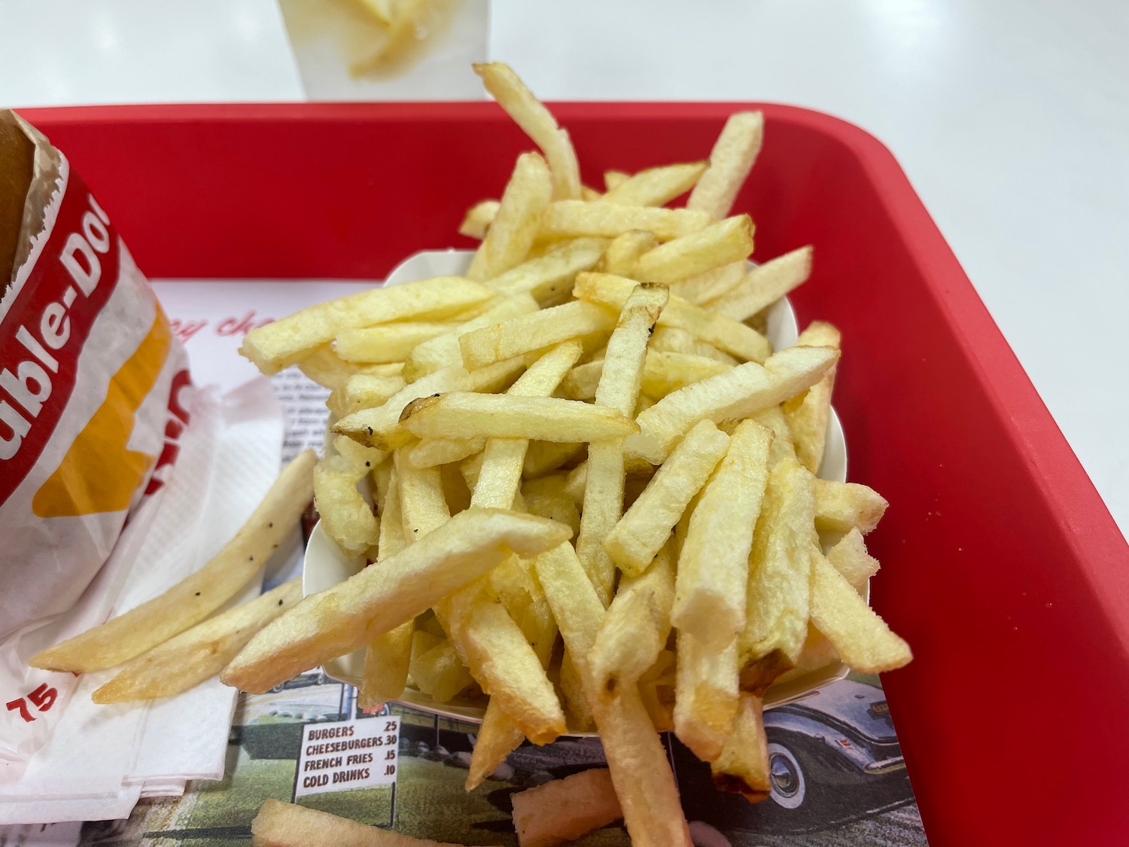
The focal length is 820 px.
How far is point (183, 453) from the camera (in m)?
0.210
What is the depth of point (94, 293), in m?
0.181
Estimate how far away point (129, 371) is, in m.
0.192
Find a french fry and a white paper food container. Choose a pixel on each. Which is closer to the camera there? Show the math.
French fry: at (386, 593), depth ≈ 12.5 cm
White paper food container: at (473, 711), depth ≈ 14.9 cm
Compare the depths: 12.5 < 14.9
Closer: french fry
